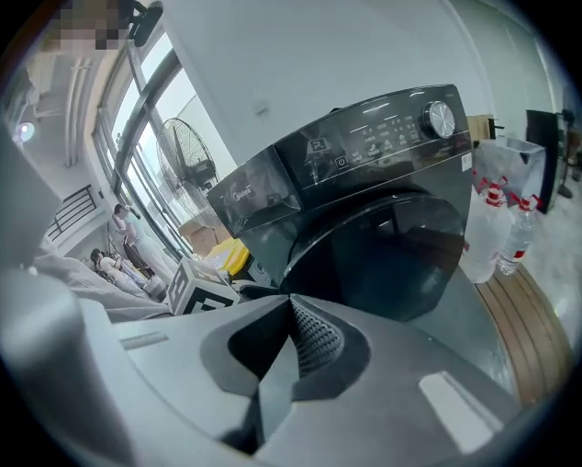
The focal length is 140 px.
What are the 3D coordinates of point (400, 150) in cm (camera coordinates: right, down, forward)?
(18.2, -13.6, 17.3)

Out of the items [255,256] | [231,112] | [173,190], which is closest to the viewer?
[255,256]

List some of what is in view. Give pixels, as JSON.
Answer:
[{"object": "door", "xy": [384, 256]}]

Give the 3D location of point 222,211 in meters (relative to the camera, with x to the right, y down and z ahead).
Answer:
(-0.161, -0.050, 0.305)

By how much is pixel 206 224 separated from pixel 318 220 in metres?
1.158

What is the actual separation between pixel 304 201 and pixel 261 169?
10.0 cm

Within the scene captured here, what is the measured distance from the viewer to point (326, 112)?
71.1 cm

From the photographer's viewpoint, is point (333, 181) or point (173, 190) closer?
point (333, 181)

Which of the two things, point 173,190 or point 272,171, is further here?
point 173,190

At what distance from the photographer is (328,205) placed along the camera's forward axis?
255mm

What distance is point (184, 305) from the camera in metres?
0.127

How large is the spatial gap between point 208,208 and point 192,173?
0.298 m

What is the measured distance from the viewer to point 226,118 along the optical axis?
2.642ft

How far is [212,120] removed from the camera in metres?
0.819

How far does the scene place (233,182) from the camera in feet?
0.851

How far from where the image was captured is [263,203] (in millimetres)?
273

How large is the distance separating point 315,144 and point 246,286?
0.280 metres

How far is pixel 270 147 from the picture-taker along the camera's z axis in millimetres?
212
